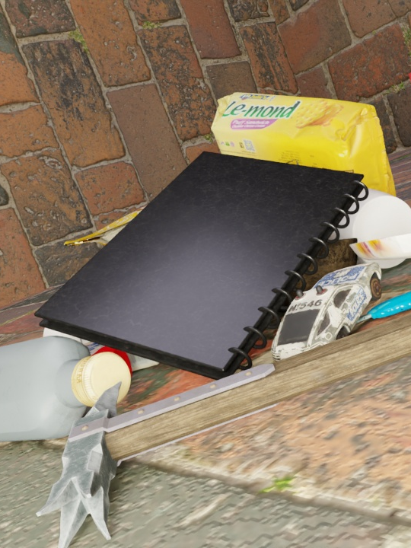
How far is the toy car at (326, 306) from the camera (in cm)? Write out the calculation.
Endpoints: (272, 356), (381, 270)
Physical span ≈ 9.4 cm
Span in the image = sqrt((381 - 272)^2 + (356 - 270)^2) = 139 px
Focal length ≈ 700 px
Depth = focal length * physical span / span in the image = 700 * 9.4 / 139 = 47.3 cm
